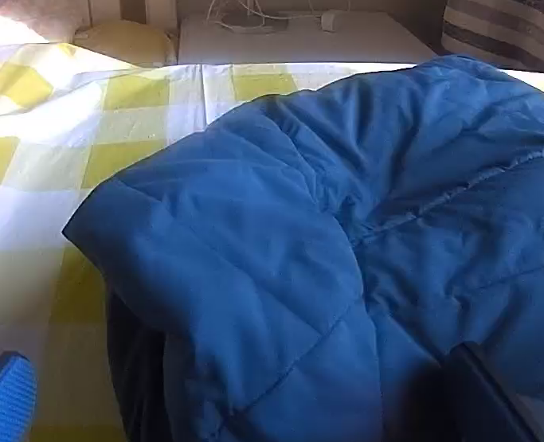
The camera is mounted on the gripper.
What's the depth of point (478,236) in this frame, in mm? Answer in JSON. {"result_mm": 137}
Which lies at a shorter distance from the camera: point (294,301) or point (327,183)? Answer in JSON. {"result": "point (294,301)"}
Check: point (232,209) nearer than 50 millimetres to camera? Answer in JSON. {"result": false}
What is the Euclidean distance between point (24,112) and point (232,209), in mm? Answer in JSON. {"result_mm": 302}
Check: point (350,424) nearer than 150 millimetres to camera? Answer in JSON. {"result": true}
